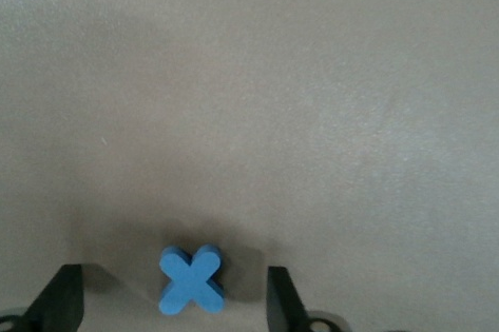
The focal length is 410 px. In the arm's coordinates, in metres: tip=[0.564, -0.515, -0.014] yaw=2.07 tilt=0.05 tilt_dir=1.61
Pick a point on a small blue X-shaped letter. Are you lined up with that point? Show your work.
Small blue X-shaped letter: pixel (190, 274)
Where the gripper would land: (173, 297)
Offset right in the picture: about 0.007 m
Offset up in the picture: about 0.017 m
Picture right, in the arm's axes = (cos(yaw), sin(yaw)) = (cos(2.07), sin(2.07)) = (-0.479, 0.878)
Picture up, in the arm's axes = (-sin(yaw), cos(yaw)) = (-0.878, -0.479)
Move = offset right * picture right + offset up * picture up = 0.007 * (-0.479, 0.878) + 0.017 * (-0.878, -0.479) = (-0.018, -0.002) m
Target = tip + move = (0.564, -0.515) + (-0.018, -0.002) = (0.546, -0.517) m
Distance to move = sqrt((-0.018)^2 + (-0.002)^2) = 0.018 m
Lined up (within 0.02 m)? 0.018 < 0.02, so yes
